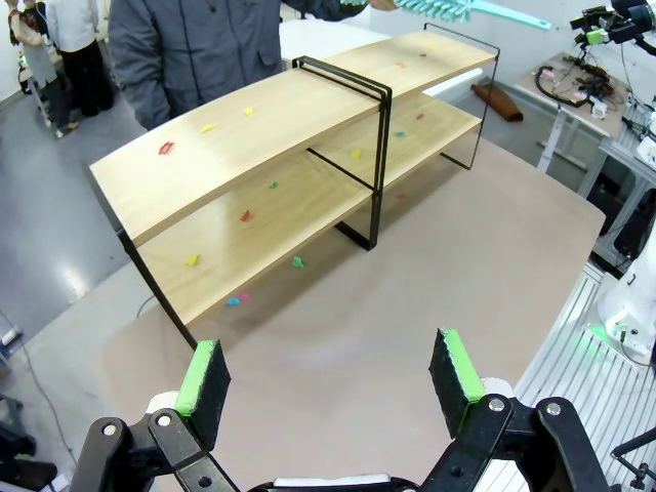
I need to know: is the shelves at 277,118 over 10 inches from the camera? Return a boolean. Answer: True
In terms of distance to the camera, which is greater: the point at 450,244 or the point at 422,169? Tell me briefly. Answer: That's the point at 422,169.
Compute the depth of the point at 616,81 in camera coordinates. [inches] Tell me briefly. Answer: I'd estimate 72.1 inches.
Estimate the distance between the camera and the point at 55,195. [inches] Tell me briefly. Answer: Looks like 84.7 inches.
